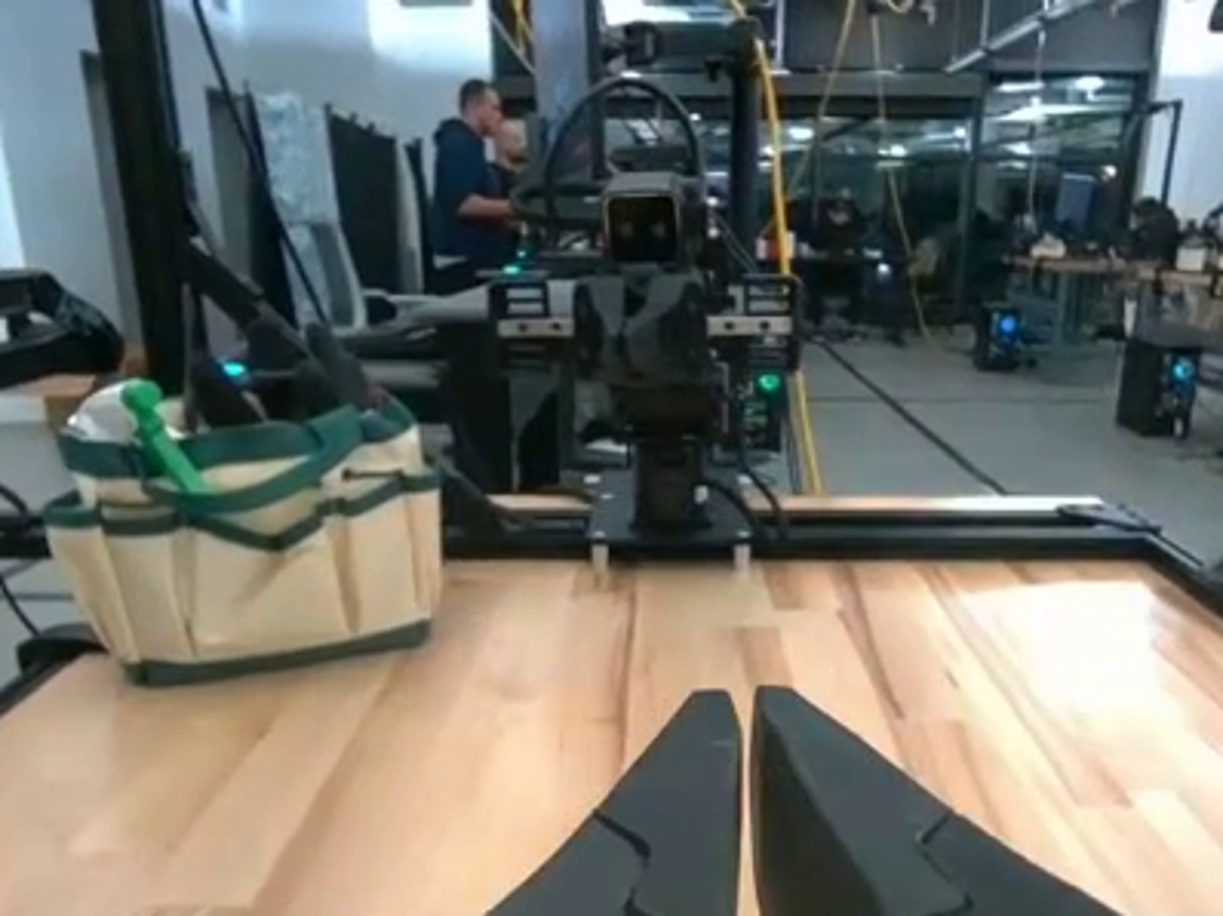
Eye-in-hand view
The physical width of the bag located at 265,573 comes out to 19.8cm.
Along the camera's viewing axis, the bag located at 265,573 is 53.4cm out.
